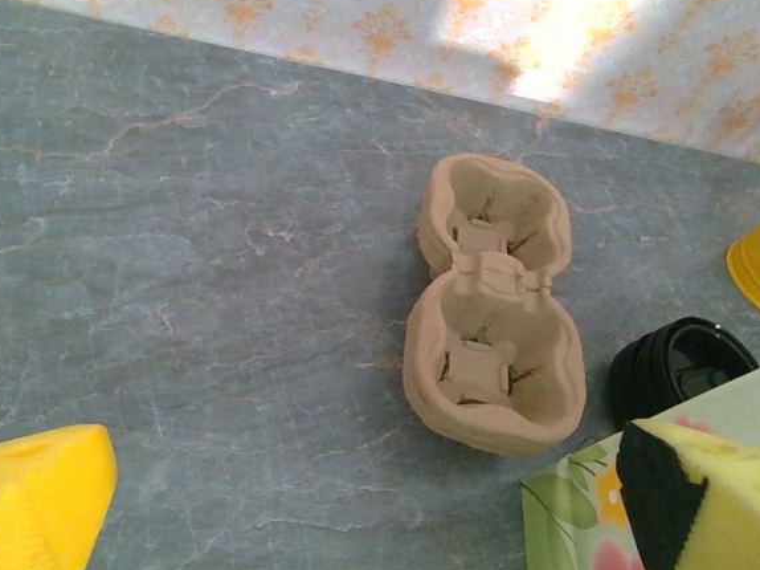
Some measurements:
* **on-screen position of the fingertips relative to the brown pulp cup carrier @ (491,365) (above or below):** below
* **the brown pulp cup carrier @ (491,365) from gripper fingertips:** 0.273 m
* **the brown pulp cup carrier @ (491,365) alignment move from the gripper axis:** 0.087 m to the right, 0.145 m down
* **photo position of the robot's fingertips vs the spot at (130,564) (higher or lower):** higher
